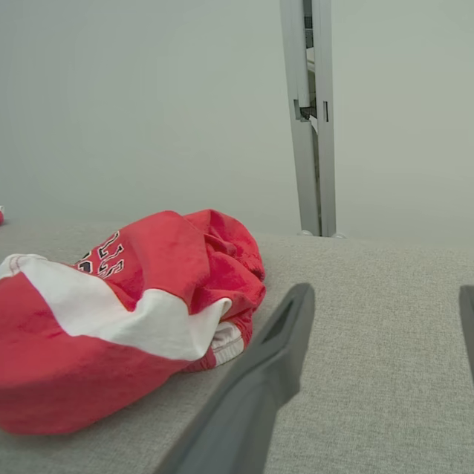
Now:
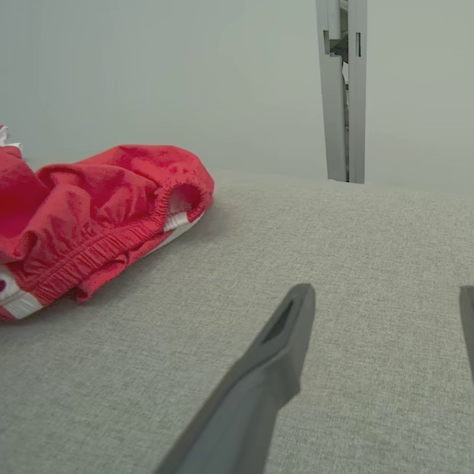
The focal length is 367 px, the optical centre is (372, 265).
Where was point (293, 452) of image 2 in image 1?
out of view
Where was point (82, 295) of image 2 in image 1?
moved
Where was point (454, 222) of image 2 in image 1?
[412, 272]
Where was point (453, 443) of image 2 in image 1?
[405, 472]
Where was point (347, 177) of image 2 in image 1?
[319, 231]
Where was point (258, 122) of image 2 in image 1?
[234, 180]
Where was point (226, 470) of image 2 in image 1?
on the gripper
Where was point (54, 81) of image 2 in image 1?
[35, 144]
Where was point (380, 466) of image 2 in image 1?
out of view
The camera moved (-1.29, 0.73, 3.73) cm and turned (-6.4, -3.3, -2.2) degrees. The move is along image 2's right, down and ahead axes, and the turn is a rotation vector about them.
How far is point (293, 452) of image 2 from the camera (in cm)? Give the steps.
In image 1: out of view, so can't triangulate
Estimated depth: about 17.2 cm
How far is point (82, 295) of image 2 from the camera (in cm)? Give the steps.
In image 1: it moved, so can't triangulate
Estimated depth: about 23.5 cm
